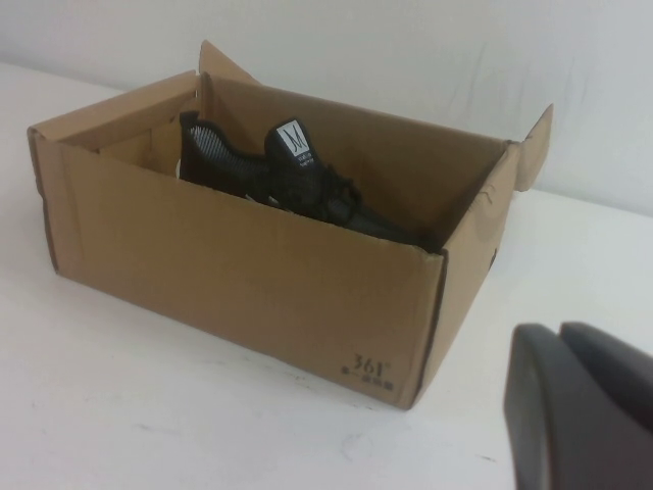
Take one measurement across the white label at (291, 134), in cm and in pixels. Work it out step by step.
Real size ≈ 2.7 cm
Opposite edges: (285, 124), (303, 152)
Apparent size = sqrt((303 - 285)^2 + (152 - 124)^2) = 33 px
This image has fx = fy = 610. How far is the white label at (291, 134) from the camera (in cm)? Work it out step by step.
Depth = focal length * real size / apparent size = 610 * 2.7 / 33 = 49.9 cm
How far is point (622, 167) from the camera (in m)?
0.679
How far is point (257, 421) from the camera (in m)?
0.389
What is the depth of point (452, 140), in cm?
51.7
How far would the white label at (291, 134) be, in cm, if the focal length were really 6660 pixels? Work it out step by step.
Depth = focal length * real size / apparent size = 6660 * 2.7 / 33 = 544.9 cm
